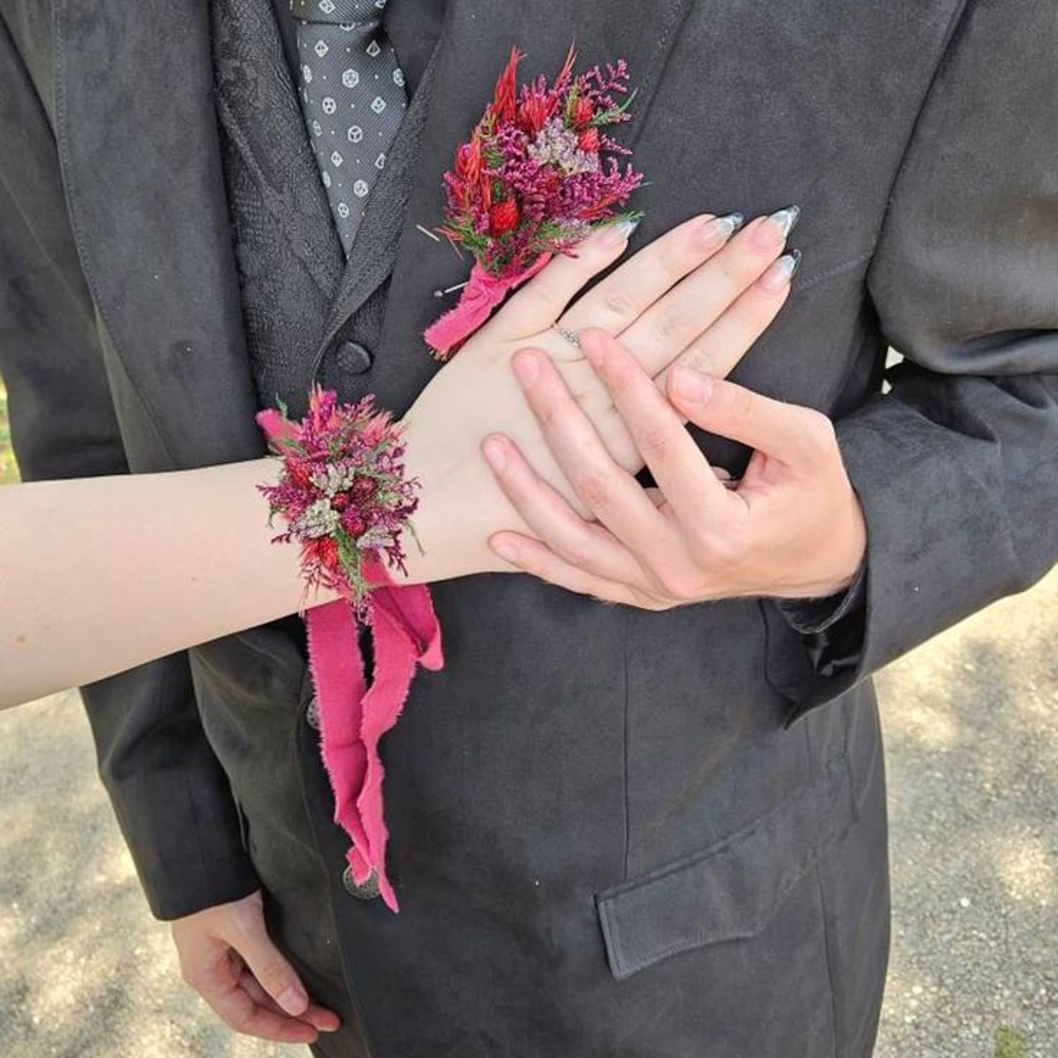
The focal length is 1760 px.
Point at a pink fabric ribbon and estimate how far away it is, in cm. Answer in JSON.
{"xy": [364, 702], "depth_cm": 74.0}
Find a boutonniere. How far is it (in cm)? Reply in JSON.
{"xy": [534, 183], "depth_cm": 65.9}
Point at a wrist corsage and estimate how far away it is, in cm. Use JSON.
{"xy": [352, 559], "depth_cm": 69.0}
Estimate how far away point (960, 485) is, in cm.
72.6
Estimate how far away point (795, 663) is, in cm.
78.5
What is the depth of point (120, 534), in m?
0.677
